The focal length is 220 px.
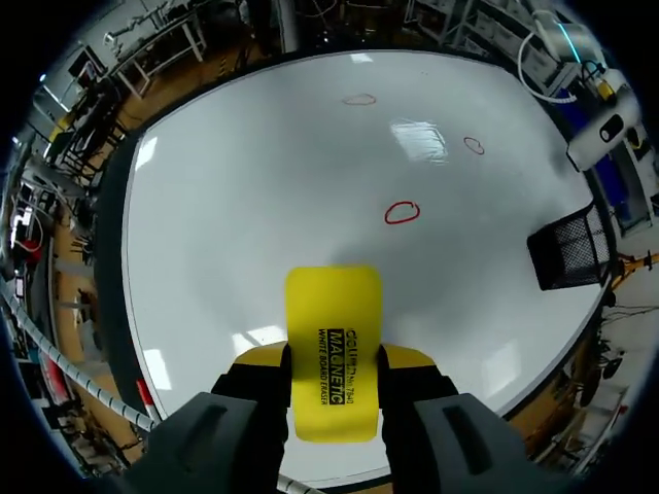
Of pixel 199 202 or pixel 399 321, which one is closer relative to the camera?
pixel 399 321

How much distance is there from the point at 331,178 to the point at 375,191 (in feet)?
0.147

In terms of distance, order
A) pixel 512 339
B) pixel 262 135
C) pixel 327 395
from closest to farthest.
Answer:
pixel 327 395
pixel 512 339
pixel 262 135

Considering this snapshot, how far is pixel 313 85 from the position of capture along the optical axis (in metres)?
0.236

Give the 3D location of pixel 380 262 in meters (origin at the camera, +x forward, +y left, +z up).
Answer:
(0.186, -0.040, -0.010)

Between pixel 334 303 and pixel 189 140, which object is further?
pixel 189 140

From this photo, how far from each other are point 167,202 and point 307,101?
8.61 inches

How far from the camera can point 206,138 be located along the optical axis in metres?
0.223

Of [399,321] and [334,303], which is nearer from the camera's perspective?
[334,303]

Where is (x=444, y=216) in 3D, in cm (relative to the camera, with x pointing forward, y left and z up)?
(19.3, -10.8, 3.5)

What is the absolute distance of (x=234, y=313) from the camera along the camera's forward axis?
179mm

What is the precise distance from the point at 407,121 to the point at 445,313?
219 mm

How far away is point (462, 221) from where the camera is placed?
7.55 inches

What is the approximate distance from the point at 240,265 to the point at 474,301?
8.89 inches

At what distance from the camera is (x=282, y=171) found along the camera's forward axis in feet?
0.678

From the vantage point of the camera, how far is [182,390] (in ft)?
0.525

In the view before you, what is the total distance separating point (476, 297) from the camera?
0.176 metres

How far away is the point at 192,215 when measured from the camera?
0.201 meters

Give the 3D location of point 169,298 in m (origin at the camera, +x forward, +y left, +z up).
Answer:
(0.182, 0.180, -0.051)

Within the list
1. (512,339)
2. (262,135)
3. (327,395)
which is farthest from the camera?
(262,135)

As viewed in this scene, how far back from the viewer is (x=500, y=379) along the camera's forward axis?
0.507ft

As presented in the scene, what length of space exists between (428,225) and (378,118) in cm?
14.1

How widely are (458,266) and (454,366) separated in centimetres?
9.8
